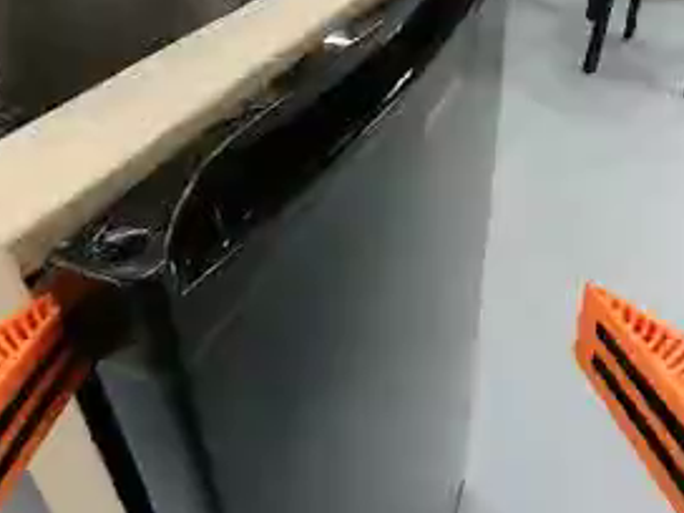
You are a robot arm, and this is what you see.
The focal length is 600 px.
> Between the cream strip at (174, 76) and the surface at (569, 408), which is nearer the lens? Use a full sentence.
The surface at (569, 408) and the cream strip at (174, 76) differ in depth, and the closer of them is the cream strip at (174, 76).
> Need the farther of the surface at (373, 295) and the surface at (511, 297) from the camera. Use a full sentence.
Comparing the surface at (373, 295) with the surface at (511, 297), the object at greater depth is the surface at (511, 297).
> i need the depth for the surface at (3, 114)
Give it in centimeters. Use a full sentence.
Measured from the camera, the surface at (3, 114) is 20.9 cm away.
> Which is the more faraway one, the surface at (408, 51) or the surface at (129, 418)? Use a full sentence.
Of the surface at (408, 51) and the surface at (129, 418), the camera is farther from the surface at (408, 51).
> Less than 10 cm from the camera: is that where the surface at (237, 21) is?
no
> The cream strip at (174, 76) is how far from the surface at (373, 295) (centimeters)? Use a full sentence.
The real-world distance between the surface at (373, 295) and the cream strip at (174, 76) is approximately 14.6 cm.
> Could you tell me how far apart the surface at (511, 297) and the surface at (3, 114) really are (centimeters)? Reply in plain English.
Straight-line distance, the surface at (511, 297) to the surface at (3, 114): 117.7 cm.
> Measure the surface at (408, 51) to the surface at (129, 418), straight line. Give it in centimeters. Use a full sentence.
The vector from the surface at (408, 51) to the surface at (129, 418) has a length of 19.9 cm.
